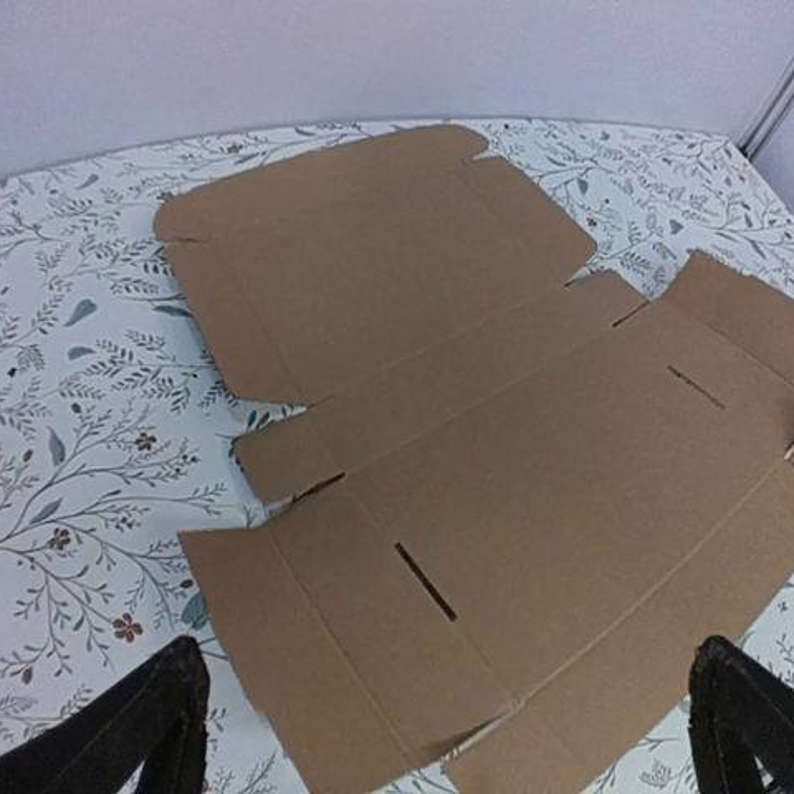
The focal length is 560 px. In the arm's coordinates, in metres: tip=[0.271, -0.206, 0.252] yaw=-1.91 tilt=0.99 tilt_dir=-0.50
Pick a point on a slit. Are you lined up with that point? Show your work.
Slit: pixel (407, 558)
Going straight down, the gripper lands at: (359, 685)
Error right in the picture ≈ 0.026 m
Error up in the picture ≈ 0.076 m
Picture right, in the arm's axes = (cos(yaw), sin(yaw)) = (cos(-1.91), sin(-1.91)) = (-0.333, -0.943)
Picture up, in the arm's axes = (-sin(yaw), cos(yaw)) = (0.943, -0.333)
Move = error right * picture right + error up * picture up = 0.026 * (-0.333, -0.943) + 0.076 * (0.943, -0.333) = (0.063, -0.050) m
New position = tip + move = (0.271, -0.206) + (0.063, -0.050) = (0.334, -0.256) m
Length of the move = sqrt(0.063^2 + (-0.050)^2) = 0.080 m
Lined up (within 0.02 m)? 0.080 >= 0.02, so no
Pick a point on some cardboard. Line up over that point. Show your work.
Cardboard: pixel (554, 487)
Going straight down, the gripper lands at: (359, 685)
Error right in the picture ≈ 0.118 m
Error up in the picture ≈ 0.124 m
Picture right, in the arm's axes = (cos(yaw), sin(yaw)) = (cos(-1.91), sin(-1.91)) = (-0.333, -0.943)
Picture up, in the arm's axes = (-sin(yaw), cos(yaw)) = (0.943, -0.333)
Move = error right * picture right + error up * picture up = 0.118 * (-0.333, -0.943) + 0.124 * (0.943, -0.333) = (0.078, -0.153) m
New position = tip + move = (0.271, -0.206) + (0.078, -0.153) = (0.349, -0.359) m
Length of the move = sqrt(0.078^2 + (-0.153)^2) = 0.172 m
Lined up before the move (within 0.02 m)? 0.172 >= 0.02, so no
